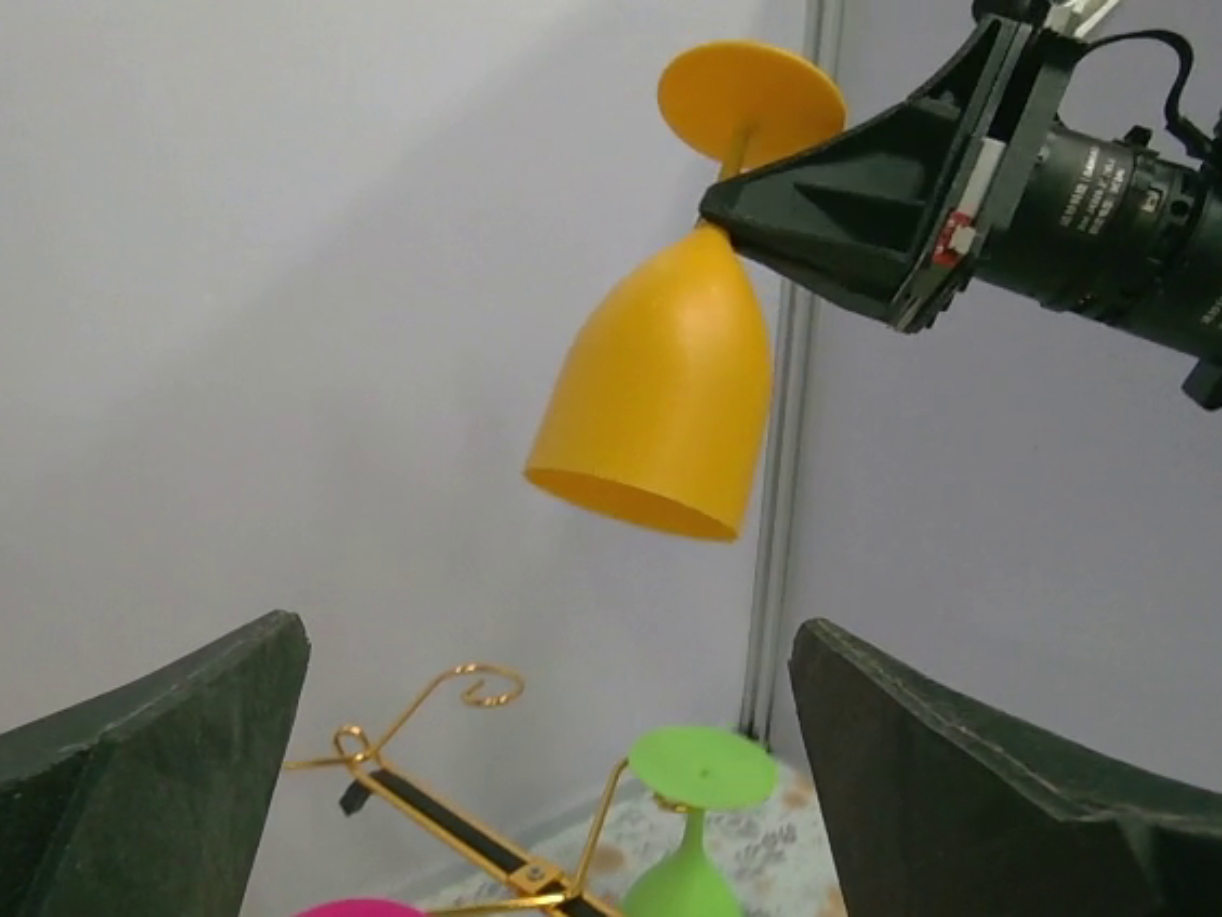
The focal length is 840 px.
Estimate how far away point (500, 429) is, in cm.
69.3
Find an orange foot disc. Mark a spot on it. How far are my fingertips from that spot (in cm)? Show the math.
Where the fingertips would meet: at (537, 636), depth ≈ 14.9 cm
Orange foot disc: at (729, 87), depth ≈ 31.2 cm
Forward = object depth − fingertip depth = 31.2 − 14.9 = 16.3 cm
Right of the fingertips ≈ 6.8 cm
Down from the fingertips ≈ -18.4 cm
Straight-line distance = √(forward² + right² + down²) = √(16.3² + 6.8² + (-18.4)²) = 25.5 cm
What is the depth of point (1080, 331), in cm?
68.7
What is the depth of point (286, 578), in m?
0.605
